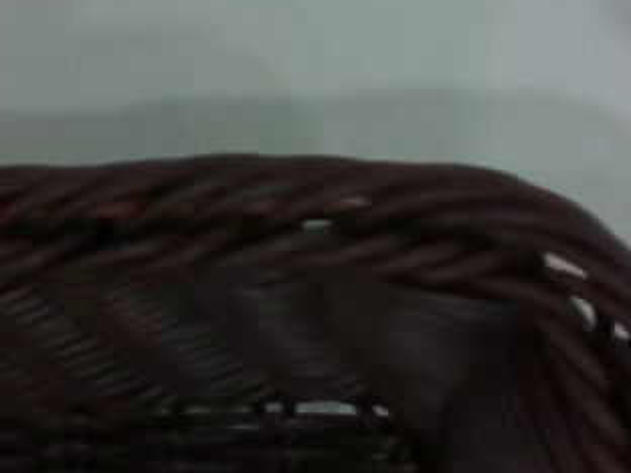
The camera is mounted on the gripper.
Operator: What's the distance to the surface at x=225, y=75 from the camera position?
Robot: approx. 30.2 cm
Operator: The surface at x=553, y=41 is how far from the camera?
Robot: approx. 29.7 cm
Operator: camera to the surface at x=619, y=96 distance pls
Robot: approx. 29.3 cm
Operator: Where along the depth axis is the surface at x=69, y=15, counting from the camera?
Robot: approx. 30.9 cm
